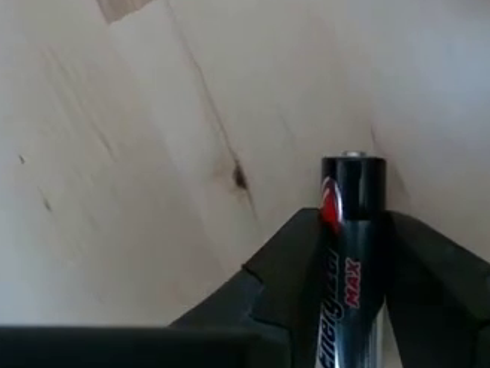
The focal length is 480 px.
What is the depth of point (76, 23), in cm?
9.2
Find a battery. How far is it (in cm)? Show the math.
Location: (353, 231)
Endpoints: (326, 275), (387, 276)
Apparent size = √((387 − 326)² + (276 − 275)²) = 61 px
Real size ≈ 1.1 cm
Distance from the camera = focal length × real size / apparent size = 480 × 1.1 / 61 = 8.7 cm
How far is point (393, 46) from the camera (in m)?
0.09
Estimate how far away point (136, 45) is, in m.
0.09
